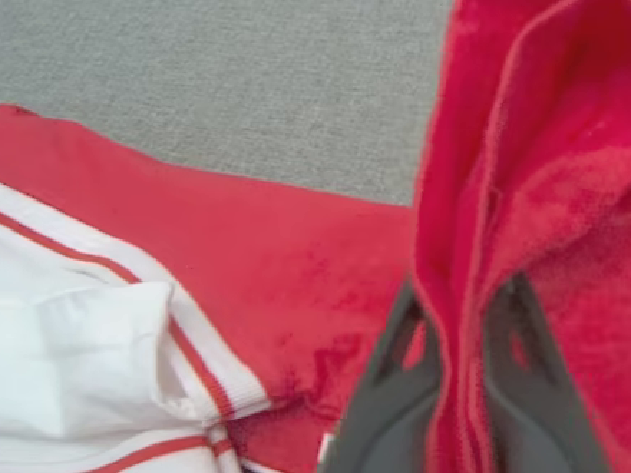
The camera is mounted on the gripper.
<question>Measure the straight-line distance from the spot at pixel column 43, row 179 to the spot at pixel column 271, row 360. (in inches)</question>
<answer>4.7 inches.</answer>
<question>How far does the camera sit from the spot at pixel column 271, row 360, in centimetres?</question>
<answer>20.4 centimetres.</answer>
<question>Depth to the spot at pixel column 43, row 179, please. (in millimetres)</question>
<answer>272 millimetres.</answer>
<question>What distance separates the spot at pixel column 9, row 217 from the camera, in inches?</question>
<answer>10.5 inches.</answer>
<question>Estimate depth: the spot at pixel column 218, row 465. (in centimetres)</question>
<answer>20.1 centimetres.</answer>
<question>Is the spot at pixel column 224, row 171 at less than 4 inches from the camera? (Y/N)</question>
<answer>N.</answer>
